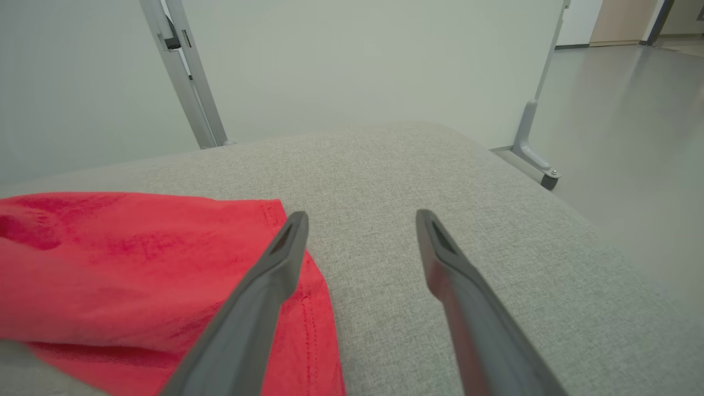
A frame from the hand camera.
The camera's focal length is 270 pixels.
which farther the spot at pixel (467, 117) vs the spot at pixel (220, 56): The spot at pixel (467, 117)
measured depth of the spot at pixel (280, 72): 66 cm
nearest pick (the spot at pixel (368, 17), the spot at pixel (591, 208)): The spot at pixel (368, 17)
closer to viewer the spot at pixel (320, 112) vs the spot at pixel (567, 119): The spot at pixel (320, 112)
